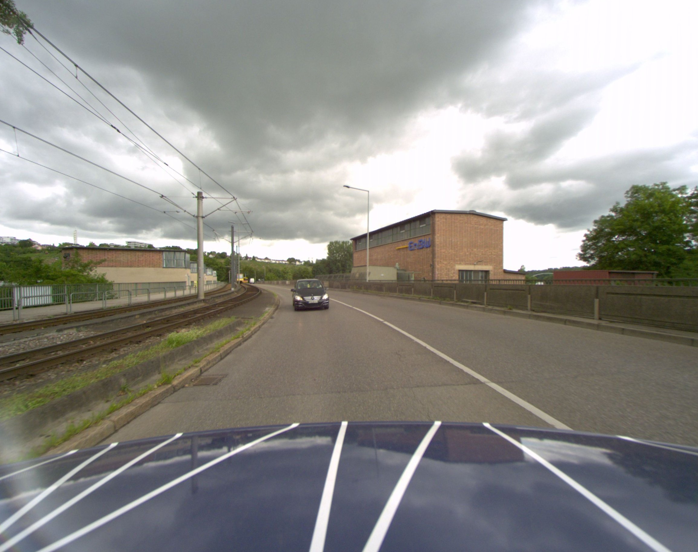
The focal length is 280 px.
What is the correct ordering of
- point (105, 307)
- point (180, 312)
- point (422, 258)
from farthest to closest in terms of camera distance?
point (422, 258) > point (105, 307) > point (180, 312)

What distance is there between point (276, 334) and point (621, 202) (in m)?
53.0

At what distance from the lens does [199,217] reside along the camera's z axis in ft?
57.0

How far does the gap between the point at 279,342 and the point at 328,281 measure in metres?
28.2

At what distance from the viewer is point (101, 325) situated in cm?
902

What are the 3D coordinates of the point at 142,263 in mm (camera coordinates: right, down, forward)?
(-27430, -1584, 36156)

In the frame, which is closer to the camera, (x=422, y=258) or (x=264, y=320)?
(x=264, y=320)

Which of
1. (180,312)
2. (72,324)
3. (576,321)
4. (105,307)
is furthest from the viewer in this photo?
(105,307)

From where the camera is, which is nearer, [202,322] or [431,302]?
[202,322]

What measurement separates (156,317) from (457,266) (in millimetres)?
29192

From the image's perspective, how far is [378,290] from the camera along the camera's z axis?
892 inches

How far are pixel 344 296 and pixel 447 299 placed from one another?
37.4 feet

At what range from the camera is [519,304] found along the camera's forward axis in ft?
31.9

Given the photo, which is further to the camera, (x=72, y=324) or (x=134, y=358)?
(x=72, y=324)

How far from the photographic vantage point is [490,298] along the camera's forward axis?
441 inches

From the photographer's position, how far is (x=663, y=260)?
31.2 m

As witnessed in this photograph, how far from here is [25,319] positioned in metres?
11.5

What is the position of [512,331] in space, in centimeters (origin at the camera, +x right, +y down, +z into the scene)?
(454, 156, 772)

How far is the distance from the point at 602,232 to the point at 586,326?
46.0 m

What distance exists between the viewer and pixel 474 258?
108 ft

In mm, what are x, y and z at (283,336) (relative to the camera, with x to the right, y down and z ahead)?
(-2049, 1861, 8466)

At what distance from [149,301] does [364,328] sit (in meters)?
17.7

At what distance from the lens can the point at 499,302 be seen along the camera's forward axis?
10.6 m
